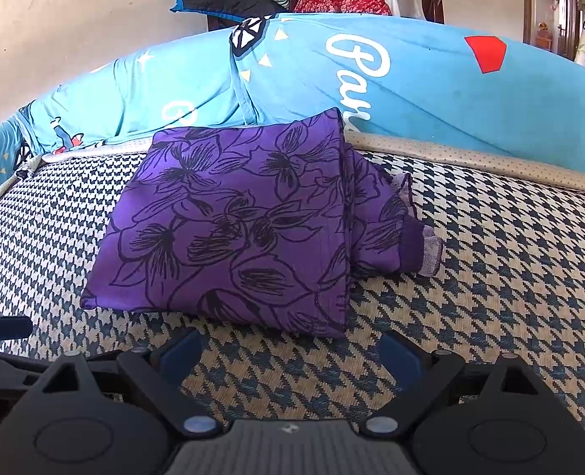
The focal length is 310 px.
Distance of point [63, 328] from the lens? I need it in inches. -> 9.3 inches
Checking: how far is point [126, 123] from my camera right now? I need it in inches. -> 20.2 inches
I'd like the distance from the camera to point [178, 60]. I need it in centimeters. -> 42.4 centimeters
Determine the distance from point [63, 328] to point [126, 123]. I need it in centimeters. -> 42.8 centimeters
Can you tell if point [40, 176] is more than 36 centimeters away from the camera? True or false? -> true
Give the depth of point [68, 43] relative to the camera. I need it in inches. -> 34.7 inches
